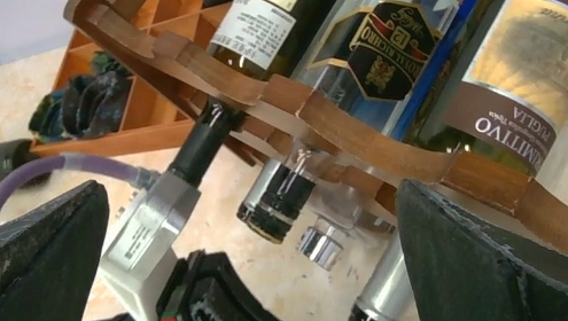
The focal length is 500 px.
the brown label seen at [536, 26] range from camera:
260mm
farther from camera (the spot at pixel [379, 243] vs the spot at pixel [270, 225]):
The spot at pixel [379, 243]
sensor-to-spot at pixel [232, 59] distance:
370mm
